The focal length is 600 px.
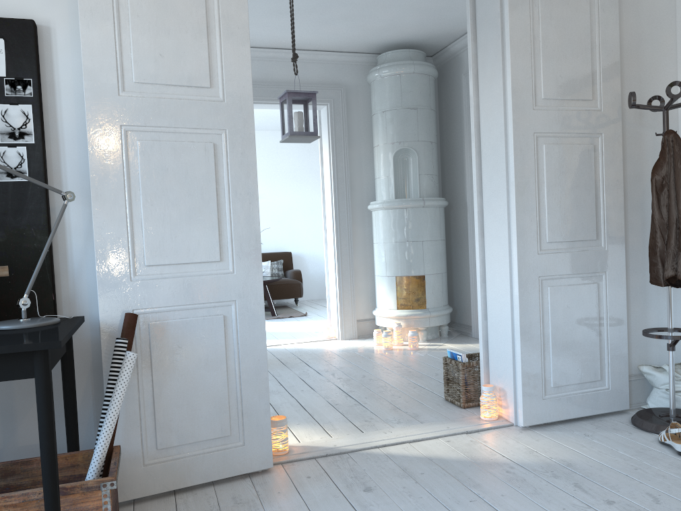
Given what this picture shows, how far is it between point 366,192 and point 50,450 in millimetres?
4595

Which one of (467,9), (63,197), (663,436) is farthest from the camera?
(467,9)

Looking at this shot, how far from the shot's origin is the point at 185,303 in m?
2.43

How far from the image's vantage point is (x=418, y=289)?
18.2ft

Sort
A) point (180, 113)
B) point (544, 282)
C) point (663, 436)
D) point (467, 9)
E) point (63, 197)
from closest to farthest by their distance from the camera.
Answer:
point (63, 197), point (180, 113), point (663, 436), point (544, 282), point (467, 9)

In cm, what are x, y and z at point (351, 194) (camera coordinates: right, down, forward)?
(11, -61, 598)

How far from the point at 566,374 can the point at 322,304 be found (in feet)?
20.7

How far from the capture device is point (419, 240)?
552 cm

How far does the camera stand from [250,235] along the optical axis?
255 centimetres

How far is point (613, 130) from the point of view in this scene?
3.12 metres

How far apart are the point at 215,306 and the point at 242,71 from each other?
100 centimetres

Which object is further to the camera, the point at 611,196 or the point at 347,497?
the point at 611,196

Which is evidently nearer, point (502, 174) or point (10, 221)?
point (10, 221)

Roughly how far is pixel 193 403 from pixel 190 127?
1.13 metres

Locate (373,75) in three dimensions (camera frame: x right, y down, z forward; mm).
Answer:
(311, -1694, 5658)

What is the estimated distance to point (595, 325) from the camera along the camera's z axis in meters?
3.11

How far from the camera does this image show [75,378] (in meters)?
2.42

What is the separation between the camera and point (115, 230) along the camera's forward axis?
2.31 meters

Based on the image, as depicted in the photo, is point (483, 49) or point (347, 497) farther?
point (483, 49)

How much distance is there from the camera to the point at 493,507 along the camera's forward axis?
2170mm

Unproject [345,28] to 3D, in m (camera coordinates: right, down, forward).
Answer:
(0.05, -1.96, 5.18)

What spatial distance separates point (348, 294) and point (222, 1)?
148 inches

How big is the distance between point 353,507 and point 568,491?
83 centimetres
